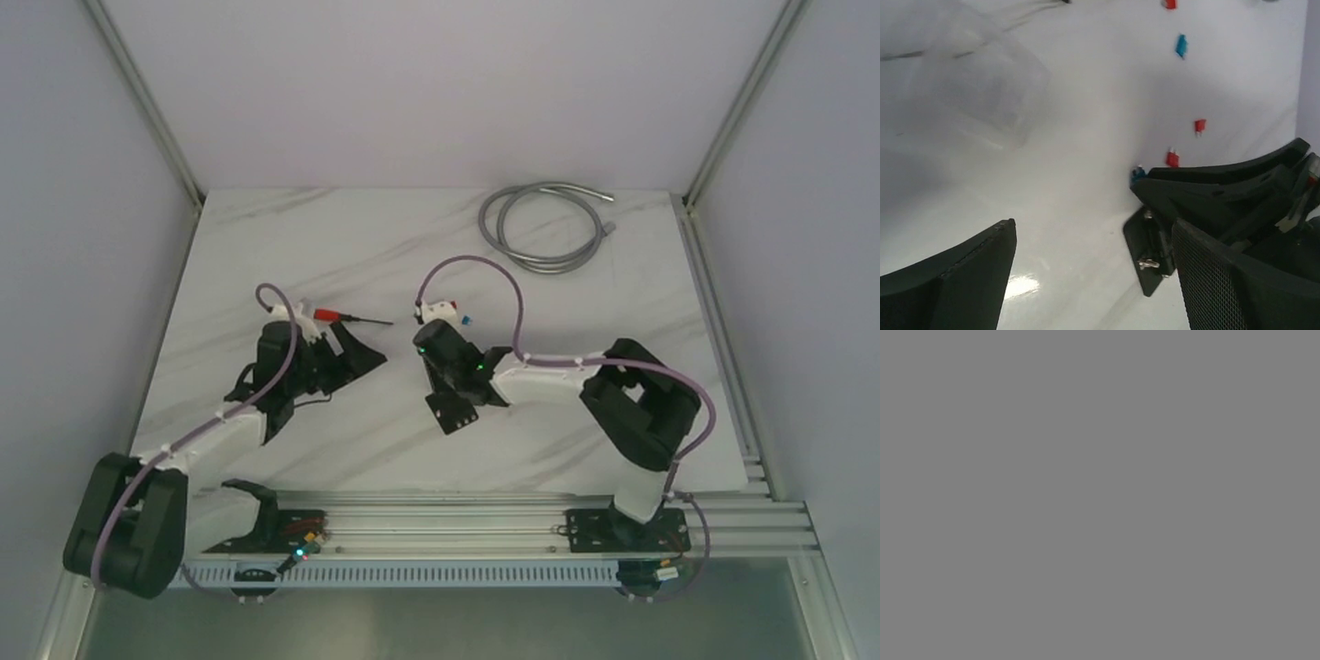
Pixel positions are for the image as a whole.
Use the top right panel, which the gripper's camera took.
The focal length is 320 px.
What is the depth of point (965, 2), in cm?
16.3
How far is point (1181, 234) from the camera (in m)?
0.14
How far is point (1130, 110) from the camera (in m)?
0.27
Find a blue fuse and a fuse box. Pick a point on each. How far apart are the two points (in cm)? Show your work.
Blue fuse: pixel (1181, 45), depth: about 31.2 cm
Fuse box: pixel (1149, 253), depth: about 29.6 cm
Offset in the image plane: about 20.4 cm
Depth offset = 31.2 - 29.6 = 1.6 cm
Straight-line distance = sqrt(offset in the image plane^2 + depth offset^2) = sqrt(20.4^2 + 1.6^2) = 20.5 cm
